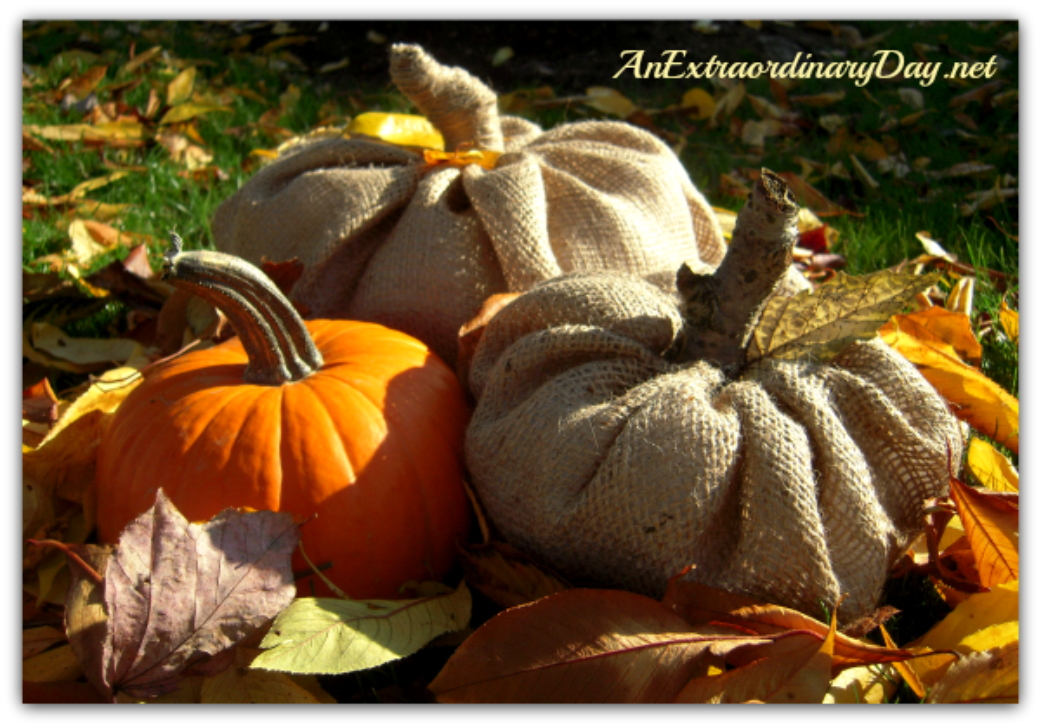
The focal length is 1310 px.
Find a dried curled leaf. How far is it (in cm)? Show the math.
Position in the image: (582, 652)
Edges: (439, 673), (769, 638)
Apparent span = √((769 - 439)² + (673 - 638)²) = 332 px
Real span ≈ 10.8 cm
Distance = focal length × real span / apparent span = 1310 × 10.8 / 332 = 42.6 cm
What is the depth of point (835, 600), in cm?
44.1
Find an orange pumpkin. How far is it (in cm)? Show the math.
Position in the image: (299, 435)
Edges: (146, 377), (469, 505)
Apparent span = √((469 - 146)² + (505 - 377)²) = 347 px
Real span ≈ 12.6 cm
Distance = focal length × real span / apparent span = 1310 × 12.6 / 347 = 47.6 cm
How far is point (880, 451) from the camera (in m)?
0.455
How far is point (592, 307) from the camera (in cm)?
47.9
